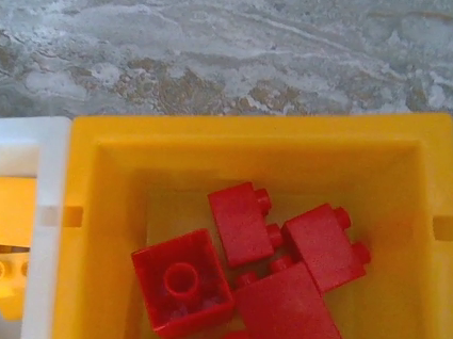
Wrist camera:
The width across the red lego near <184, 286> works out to 3 cm.
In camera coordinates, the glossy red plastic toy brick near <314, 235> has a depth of 17 cm.
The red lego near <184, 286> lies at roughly 17 cm from the camera.
